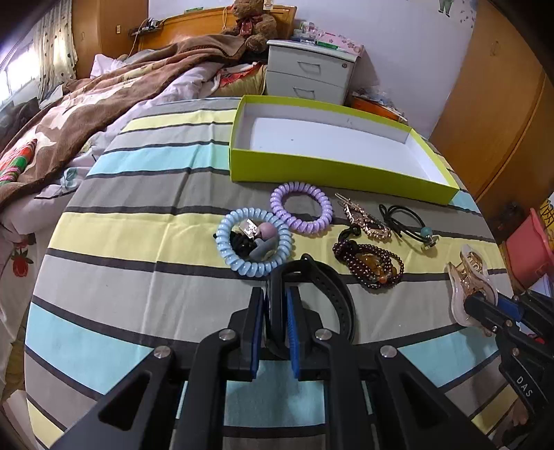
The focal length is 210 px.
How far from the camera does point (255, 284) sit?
0.138 metres

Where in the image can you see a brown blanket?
[103, 100]

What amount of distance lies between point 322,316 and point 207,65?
36.10 inches

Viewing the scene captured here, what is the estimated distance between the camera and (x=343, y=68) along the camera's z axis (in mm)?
662

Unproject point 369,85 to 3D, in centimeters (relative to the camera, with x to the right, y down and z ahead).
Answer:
(59.3, -95.2, 97.2)

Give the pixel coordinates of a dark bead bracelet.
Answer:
(370, 266)

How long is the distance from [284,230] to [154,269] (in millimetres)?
99

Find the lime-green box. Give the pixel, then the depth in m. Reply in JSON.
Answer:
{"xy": [332, 170], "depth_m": 0.175}

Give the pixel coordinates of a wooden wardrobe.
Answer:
[501, 103]

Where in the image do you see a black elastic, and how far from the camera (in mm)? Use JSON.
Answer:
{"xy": [409, 221], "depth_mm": 187}

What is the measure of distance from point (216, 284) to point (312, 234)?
8.1 cm

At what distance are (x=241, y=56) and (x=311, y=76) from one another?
0.369 m

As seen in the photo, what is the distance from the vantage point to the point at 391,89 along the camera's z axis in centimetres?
93.9

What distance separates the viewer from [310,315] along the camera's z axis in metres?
0.094

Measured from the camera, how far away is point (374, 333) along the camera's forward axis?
12.5cm

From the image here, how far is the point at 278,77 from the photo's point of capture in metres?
0.794

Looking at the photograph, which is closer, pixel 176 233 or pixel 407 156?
pixel 176 233

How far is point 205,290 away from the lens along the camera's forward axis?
131 mm

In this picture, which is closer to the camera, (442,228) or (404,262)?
(404,262)

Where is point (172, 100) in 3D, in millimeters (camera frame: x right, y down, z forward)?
(-280, -379, 448)

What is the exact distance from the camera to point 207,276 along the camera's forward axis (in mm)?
136

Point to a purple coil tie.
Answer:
(301, 207)

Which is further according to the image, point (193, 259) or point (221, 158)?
point (221, 158)
